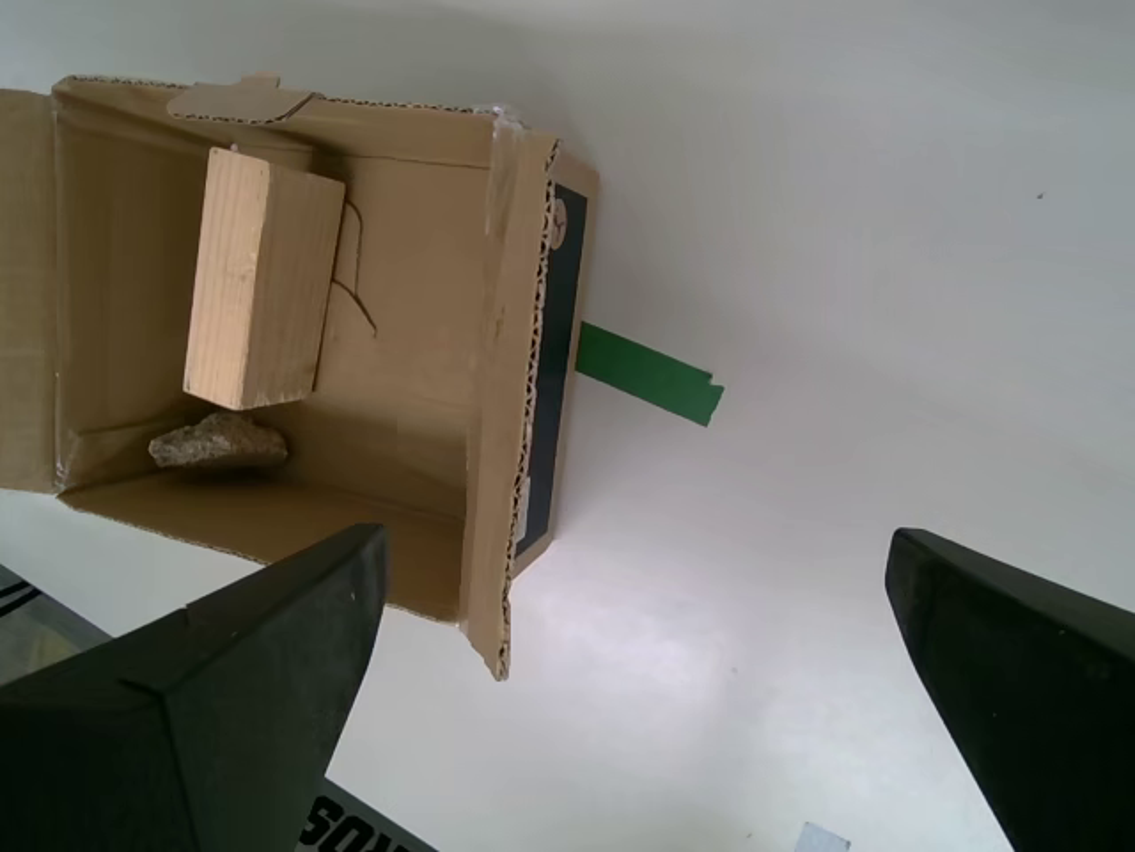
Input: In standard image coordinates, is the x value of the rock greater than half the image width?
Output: No.
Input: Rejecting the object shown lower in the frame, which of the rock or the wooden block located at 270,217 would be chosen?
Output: The wooden block.
